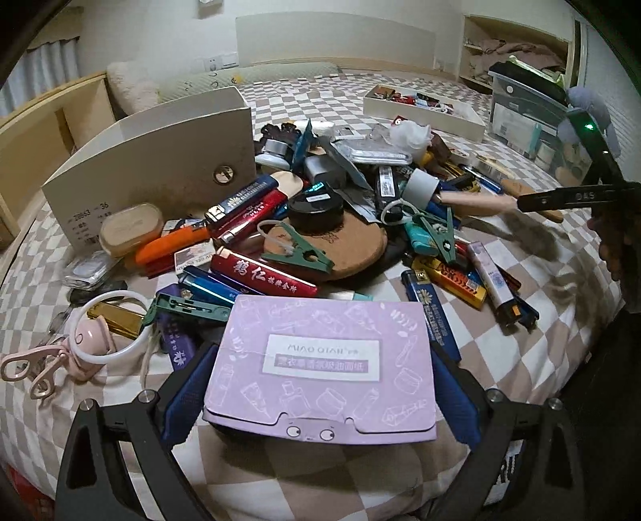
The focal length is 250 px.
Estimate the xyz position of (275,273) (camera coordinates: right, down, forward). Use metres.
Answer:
(-0.028, 0.000, 0.162)

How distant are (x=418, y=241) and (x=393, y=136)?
0.14 metres

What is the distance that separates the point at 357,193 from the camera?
9.68 inches

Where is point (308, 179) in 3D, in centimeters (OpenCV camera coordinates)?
(-1.1, -10.9, 26.9)

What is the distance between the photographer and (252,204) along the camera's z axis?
21.8 centimetres

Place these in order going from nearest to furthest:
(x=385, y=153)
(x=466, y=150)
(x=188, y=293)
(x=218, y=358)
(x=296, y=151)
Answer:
1. (x=218, y=358)
2. (x=188, y=293)
3. (x=385, y=153)
4. (x=296, y=151)
5. (x=466, y=150)

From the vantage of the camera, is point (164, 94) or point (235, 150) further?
point (164, 94)

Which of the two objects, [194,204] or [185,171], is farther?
[194,204]

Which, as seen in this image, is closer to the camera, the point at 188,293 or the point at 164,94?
the point at 188,293

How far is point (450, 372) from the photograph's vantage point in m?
0.08

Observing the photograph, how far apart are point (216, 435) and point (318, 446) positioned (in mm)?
60

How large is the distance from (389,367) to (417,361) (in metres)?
0.01

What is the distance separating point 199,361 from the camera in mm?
91

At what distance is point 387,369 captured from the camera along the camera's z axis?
90 mm

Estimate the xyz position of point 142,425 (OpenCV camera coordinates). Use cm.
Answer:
(-5.5, 4.7, 5.1)

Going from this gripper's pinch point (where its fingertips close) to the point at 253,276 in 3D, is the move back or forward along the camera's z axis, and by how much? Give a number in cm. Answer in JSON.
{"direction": "forward", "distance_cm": 3.0}

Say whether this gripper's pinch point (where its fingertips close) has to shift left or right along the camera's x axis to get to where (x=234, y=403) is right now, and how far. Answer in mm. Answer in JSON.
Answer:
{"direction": "left", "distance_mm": 32}

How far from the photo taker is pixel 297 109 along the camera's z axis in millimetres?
533

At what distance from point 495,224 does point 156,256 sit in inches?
14.73

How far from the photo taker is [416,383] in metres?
0.08

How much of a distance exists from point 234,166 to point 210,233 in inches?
3.04

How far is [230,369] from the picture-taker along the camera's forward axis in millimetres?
92

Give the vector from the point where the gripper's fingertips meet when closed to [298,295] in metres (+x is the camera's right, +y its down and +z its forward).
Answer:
(-0.012, -0.021, 0.026)

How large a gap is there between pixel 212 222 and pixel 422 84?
1283 mm

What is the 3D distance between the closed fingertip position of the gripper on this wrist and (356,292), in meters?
0.07

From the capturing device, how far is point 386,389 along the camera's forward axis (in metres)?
0.08

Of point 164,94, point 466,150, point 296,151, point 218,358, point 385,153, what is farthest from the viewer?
point 164,94
